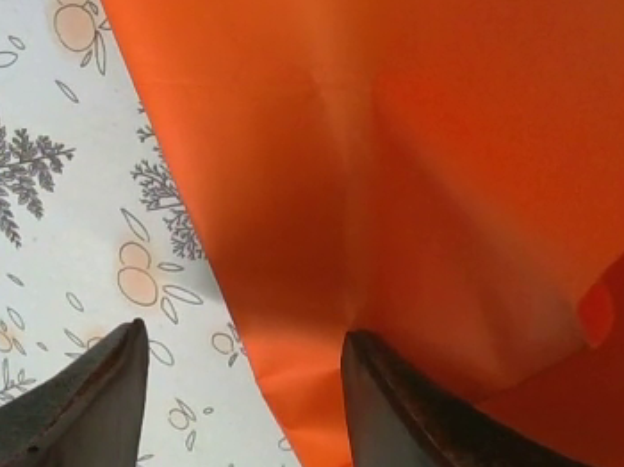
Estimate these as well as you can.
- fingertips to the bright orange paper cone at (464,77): 70 mm.
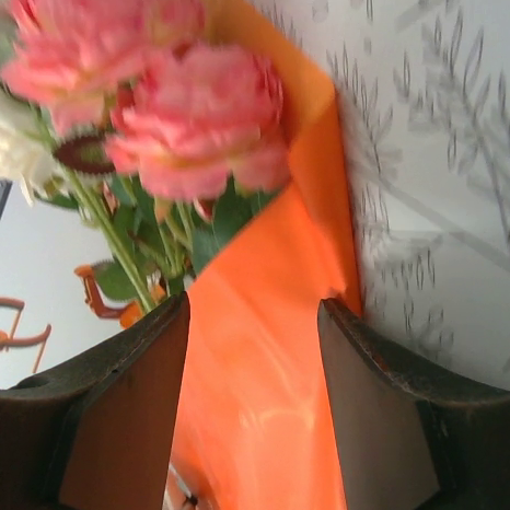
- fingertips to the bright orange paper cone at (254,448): 109 mm.
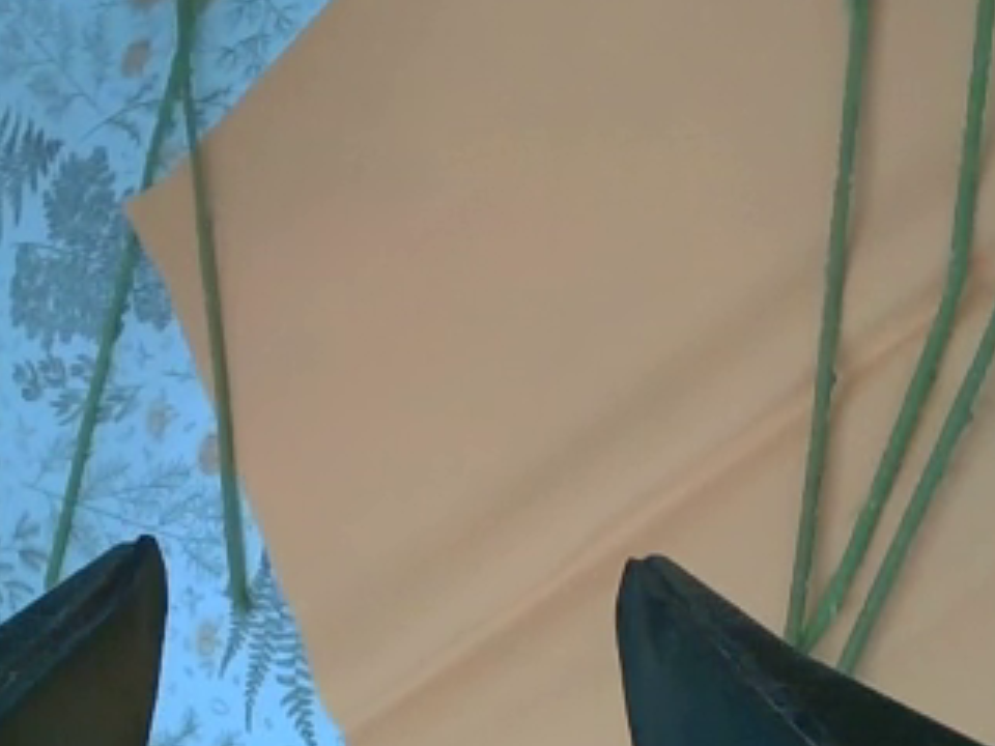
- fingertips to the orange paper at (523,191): 332 mm.
